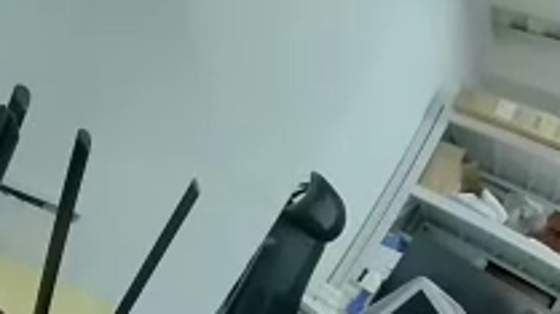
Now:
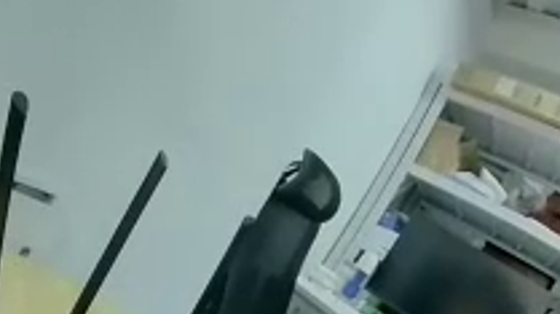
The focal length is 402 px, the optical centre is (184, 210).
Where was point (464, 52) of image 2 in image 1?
[466, 76]
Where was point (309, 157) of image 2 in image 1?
[316, 178]
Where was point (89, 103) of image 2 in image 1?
[115, 130]
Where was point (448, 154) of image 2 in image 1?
[450, 175]
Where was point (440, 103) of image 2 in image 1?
[442, 126]
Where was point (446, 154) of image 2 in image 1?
[447, 175]
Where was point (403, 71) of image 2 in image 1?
[406, 95]
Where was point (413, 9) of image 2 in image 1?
[416, 35]
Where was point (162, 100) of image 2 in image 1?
[181, 127]
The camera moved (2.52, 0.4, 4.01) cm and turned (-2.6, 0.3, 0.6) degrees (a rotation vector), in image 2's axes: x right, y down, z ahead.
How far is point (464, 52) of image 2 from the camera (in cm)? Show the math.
Same point in image 1: (466, 76)
Lens distortion: too large to triangulate
Estimated depth: about 196.3 cm
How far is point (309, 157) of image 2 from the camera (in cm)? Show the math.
Same point in image 1: (316, 178)
Lens distortion: small
Corrected for the turn = (316, 178) rotated by (2.6, -0.3, -0.6) degrees = (314, 158)
Disparity in x = 314 - 309 = 5 px, too small to triangulate
Estimated depth: about 114.6 cm
